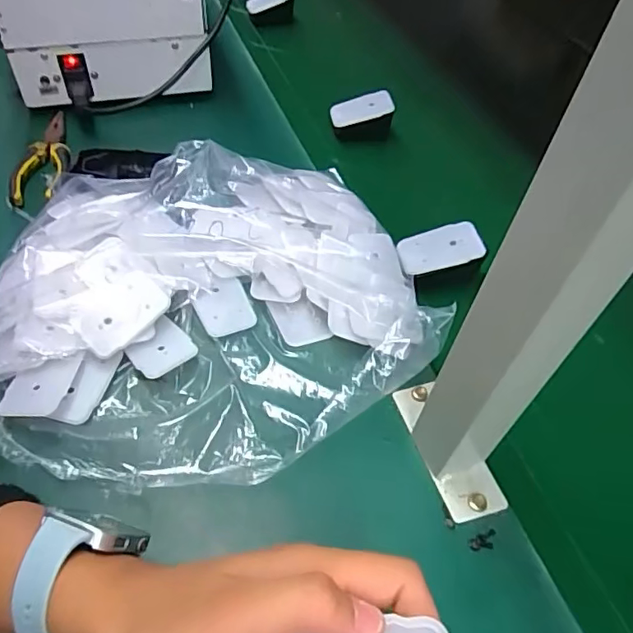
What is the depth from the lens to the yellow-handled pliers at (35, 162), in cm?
54.3
